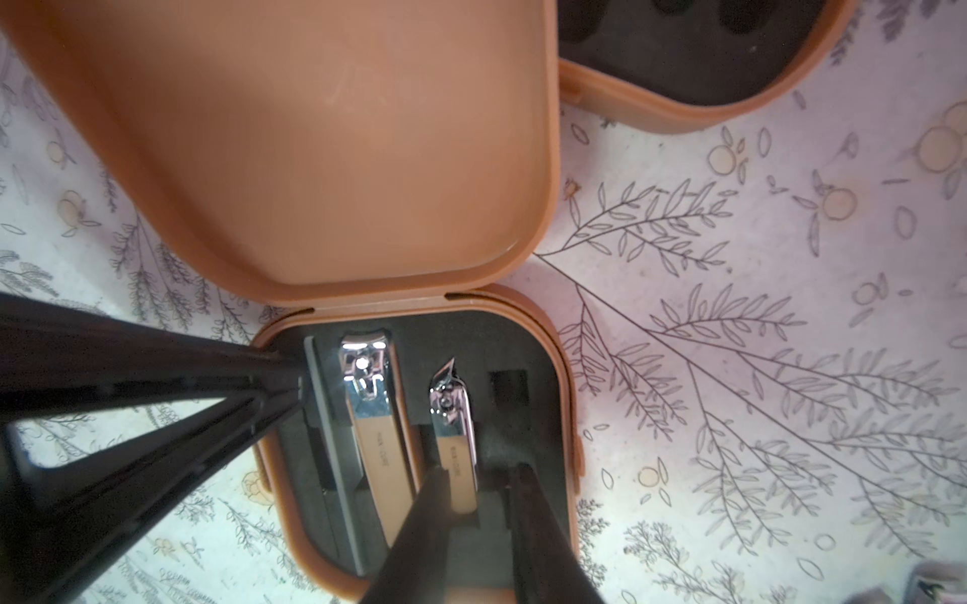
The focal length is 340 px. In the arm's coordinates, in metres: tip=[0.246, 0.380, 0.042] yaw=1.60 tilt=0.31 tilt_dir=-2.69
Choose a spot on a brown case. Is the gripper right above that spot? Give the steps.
Brown case: pixel (327, 145)
Going straight down, the gripper lands at: (487, 450)
Gap right in the picture ≈ -0.038 m
Gap up in the picture ≈ 0.085 m
Picture right, in the arm's axes = (cos(yaw), sin(yaw)) = (cos(1.60), sin(1.60)) = (-0.029, 1.000)
Picture up, in the arm's axes = (-sin(yaw), cos(yaw)) = (-1.000, -0.029)
Move = gap right × picture right + gap up × picture up = -0.038 × (-0.029, 1.000) + 0.085 × (-1.000, -0.029) = (-0.084, -0.040) m
New position = tip + move = (0.246, 0.380) + (-0.084, -0.040) = (0.162, 0.340) m
Length of the move = √((-0.084)² + (-0.040)²) = 0.093 m
Lined up (within 0.02 m)? 0.093 ≥ 0.02, so no
